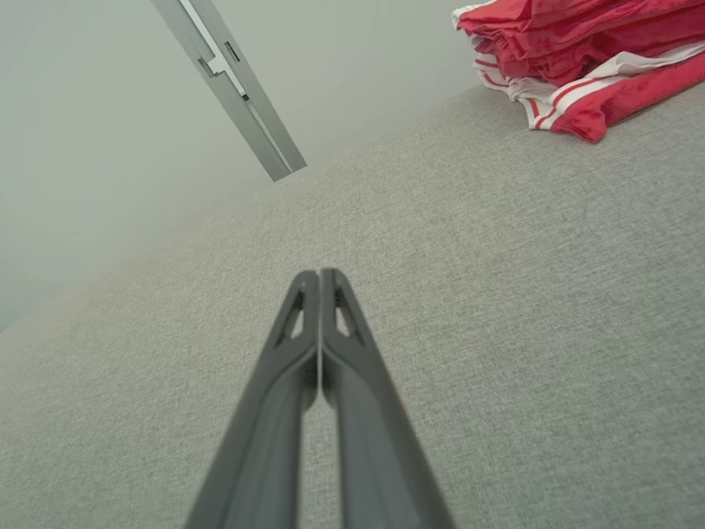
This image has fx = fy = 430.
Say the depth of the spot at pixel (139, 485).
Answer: I'd say 9.8 inches.
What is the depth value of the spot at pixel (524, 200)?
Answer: I'd estimate 10.8 inches.
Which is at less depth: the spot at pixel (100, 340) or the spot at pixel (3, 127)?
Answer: The spot at pixel (100, 340).
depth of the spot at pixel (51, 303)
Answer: Looks like 22.1 inches.
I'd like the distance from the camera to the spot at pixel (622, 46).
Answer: I'd say 11.5 inches.
